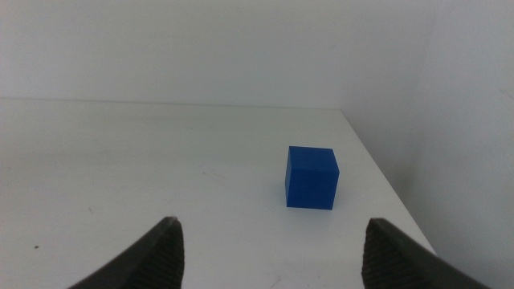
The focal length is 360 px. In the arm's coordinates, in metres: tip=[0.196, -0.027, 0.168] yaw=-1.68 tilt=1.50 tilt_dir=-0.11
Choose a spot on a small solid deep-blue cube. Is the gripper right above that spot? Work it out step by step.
Small solid deep-blue cube: at (310, 177)
Spot straight below the gripper: below the image
Offset right in the image ≈ 0.053 m
Offset up in the image ≈ 0.230 m
Image right, in the arm's axes = (cos(yaw), sin(yaw)) = (cos(-1.68), sin(-1.68)) = (-0.109, -0.994)
Image up, in the arm's axes = (-sin(yaw), cos(yaw)) = (0.994, -0.109)
Move = offset right * image right + offset up * image up = 0.053 * (-0.109, -0.994) + 0.230 * (0.994, -0.109) = (0.223, -0.078) m
Goal = tip + move = (0.196, -0.027) + (0.223, -0.078) = (0.419, -0.105) m
Distance to move = sqrt(0.223^2 + (-0.078)^2) = 0.236 m
Lined up (within 0.02 m)? 0.236 >= 0.02, so no
